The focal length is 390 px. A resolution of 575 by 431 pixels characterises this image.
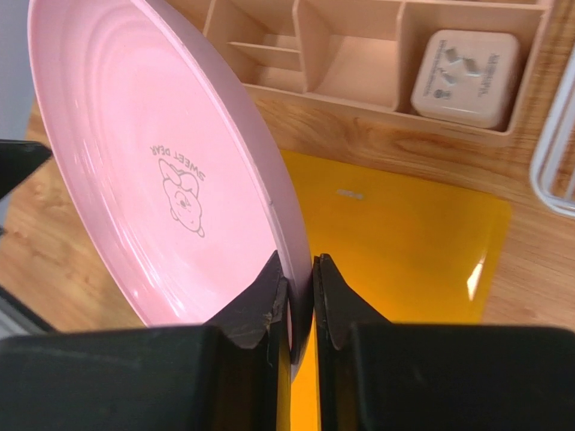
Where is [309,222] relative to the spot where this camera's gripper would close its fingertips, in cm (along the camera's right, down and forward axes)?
(1.5, -1.0, 20.2)

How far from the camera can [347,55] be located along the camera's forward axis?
324 mm

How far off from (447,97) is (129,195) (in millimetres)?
213

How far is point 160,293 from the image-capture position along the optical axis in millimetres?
242

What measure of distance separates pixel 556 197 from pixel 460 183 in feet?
0.218

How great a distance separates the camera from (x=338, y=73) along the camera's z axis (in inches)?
12.90

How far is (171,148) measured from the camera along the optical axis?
0.183 metres

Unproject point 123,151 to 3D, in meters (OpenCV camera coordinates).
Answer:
(-0.091, -0.035, 0.218)

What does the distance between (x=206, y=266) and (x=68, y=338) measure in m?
0.175

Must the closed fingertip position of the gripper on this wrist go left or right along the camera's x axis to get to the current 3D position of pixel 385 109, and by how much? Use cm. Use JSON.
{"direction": "right", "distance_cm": 6.9}

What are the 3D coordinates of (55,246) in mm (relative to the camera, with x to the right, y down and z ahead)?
(-324, 44, 552)

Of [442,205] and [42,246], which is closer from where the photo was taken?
[442,205]

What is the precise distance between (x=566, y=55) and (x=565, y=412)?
32.9 centimetres

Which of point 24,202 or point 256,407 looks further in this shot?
point 24,202

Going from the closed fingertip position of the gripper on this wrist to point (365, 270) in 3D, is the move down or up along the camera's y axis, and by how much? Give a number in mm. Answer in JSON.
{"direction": "down", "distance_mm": 31}

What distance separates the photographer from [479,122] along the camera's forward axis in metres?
0.246

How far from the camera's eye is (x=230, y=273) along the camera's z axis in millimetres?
191

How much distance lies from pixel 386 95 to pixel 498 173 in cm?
10.7

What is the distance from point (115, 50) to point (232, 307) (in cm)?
13.7

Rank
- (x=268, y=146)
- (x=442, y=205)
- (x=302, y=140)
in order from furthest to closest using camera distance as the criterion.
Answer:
1. (x=302, y=140)
2. (x=442, y=205)
3. (x=268, y=146)

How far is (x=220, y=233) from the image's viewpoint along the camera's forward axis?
183mm

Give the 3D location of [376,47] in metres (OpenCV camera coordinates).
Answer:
(0.073, -0.138, 0.313)

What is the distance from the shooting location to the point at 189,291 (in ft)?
0.746

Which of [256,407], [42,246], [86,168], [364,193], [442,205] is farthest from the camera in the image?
[42,246]

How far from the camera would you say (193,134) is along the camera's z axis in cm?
16.3

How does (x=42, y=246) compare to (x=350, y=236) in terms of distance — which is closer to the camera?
(x=350, y=236)

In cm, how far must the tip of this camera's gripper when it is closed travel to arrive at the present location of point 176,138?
7.9
